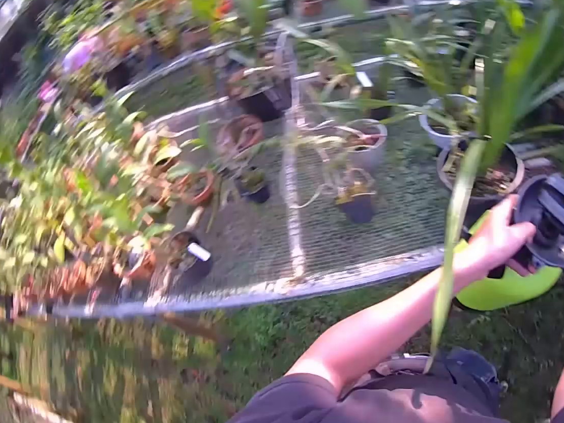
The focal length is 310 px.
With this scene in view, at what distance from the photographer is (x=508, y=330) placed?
1.063 m

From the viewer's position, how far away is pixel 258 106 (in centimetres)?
110.8

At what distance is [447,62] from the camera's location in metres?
0.857

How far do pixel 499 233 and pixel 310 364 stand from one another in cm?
29.3

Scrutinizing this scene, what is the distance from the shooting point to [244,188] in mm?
1040

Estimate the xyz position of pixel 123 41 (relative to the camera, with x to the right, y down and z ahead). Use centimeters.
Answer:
(-109.1, -98.2, 157.8)

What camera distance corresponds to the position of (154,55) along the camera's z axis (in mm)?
1759

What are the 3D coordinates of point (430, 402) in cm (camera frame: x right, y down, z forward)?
(17.0, 25.4, 31.8)

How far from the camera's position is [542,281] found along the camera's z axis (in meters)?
0.367

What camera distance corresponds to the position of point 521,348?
1.019 meters

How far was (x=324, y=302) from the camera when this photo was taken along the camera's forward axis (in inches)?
59.94

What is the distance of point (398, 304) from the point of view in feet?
1.222

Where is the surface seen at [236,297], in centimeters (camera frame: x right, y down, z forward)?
(-14.8, 25.6, 92.8)
